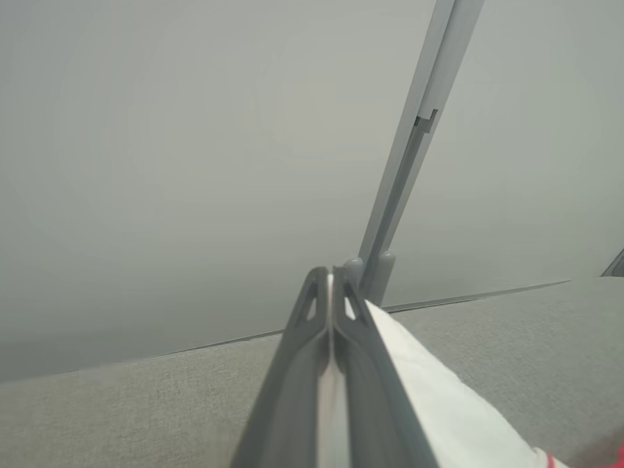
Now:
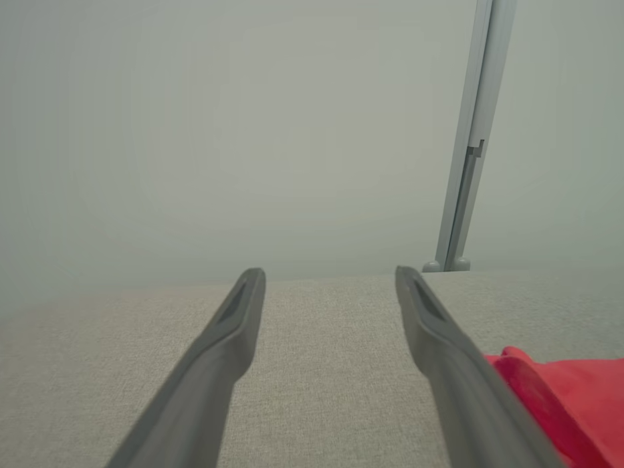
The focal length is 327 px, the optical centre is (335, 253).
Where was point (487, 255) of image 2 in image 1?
[415, 249]
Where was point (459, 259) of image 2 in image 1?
[384, 254]
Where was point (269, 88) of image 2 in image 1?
out of view
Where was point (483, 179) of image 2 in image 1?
[427, 160]
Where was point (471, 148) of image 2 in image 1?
[420, 120]
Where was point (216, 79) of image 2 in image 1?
out of view
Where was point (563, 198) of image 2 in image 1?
[503, 188]
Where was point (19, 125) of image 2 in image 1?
out of view
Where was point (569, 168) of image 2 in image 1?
[517, 154]
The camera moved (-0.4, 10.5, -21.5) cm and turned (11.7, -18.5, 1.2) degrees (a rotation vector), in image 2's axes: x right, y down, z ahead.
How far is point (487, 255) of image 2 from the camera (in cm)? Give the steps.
In image 1: (415, 249)
Lens distortion: small
Without the rotation = (415, 249) rotated by (-11.7, 18.5, -1.2) degrees = (545, 318)
Disparity in y = 318 - 255 = 63 px
Pixels from centre = 318 - 253 = 65 px
Depth = (focal length × move down - pixels from centre × move ahead) / disparity = (327 × 10.5 - 65 × (-21.5)) / 63 = (3433.5 - (-1397.5)) / 63 = 4831 / 63 = 76.7 cm
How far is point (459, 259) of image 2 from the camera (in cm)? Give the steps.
In image 1: (384, 254)
Lens distortion: small
Without the rotation = (384, 254) rotated by (-11.7, 18.5, -1.2) degrees = (506, 324)
Disparity in y = 324 - 259 = 65 px
Pixels from centre = 324 - 253 = 71 px
Depth = (focal length × move down - pixels from centre × move ahead) / disparity = (327 × 10.5 - 71 × (-21.5)) / 65 = (3433.5 - (-1526.5)) / 65 = 4960 / 65 = 76.3 cm
